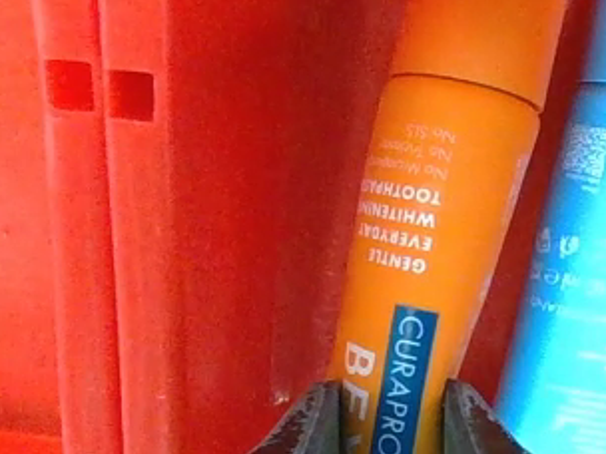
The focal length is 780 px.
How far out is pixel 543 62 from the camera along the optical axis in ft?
0.42

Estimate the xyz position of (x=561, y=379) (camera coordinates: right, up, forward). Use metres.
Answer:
(0.055, -0.032, 0.158)

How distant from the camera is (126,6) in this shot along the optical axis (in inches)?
4.45

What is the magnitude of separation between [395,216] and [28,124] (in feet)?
0.38

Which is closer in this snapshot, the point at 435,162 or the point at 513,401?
the point at 435,162

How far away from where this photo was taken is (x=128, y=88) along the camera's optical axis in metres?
0.12

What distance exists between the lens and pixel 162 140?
11.9 centimetres

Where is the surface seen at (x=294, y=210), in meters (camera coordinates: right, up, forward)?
(-0.002, 0.004, 0.194)

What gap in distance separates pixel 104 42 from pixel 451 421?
75 millimetres

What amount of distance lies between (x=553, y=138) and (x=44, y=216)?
13.1cm

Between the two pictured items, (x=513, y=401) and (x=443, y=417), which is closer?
(x=443, y=417)

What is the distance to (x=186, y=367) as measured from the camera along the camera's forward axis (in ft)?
0.45

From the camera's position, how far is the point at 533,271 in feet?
0.54

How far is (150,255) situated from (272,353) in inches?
3.34

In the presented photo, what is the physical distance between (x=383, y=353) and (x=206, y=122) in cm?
4.8

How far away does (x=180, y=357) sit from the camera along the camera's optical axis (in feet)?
0.44

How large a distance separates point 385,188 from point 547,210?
1.84 inches

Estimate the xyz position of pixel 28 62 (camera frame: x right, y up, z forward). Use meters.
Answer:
(-0.065, 0.039, 0.201)

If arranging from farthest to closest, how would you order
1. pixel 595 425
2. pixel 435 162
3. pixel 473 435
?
pixel 595 425
pixel 435 162
pixel 473 435

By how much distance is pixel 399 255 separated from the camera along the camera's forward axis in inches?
5.14

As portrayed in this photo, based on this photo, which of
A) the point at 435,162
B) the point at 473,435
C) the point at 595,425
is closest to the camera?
the point at 473,435

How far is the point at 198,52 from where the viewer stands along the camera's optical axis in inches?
4.98
